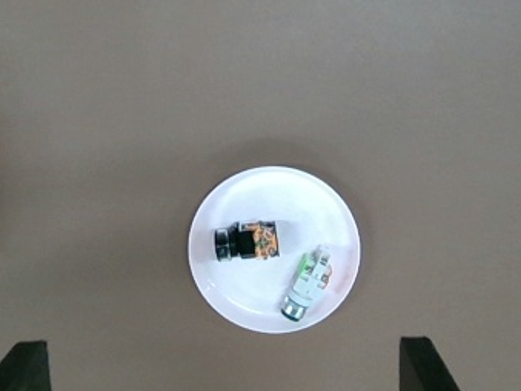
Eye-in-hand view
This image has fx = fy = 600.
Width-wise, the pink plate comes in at 186 millimeters.
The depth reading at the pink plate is 659 millimeters.
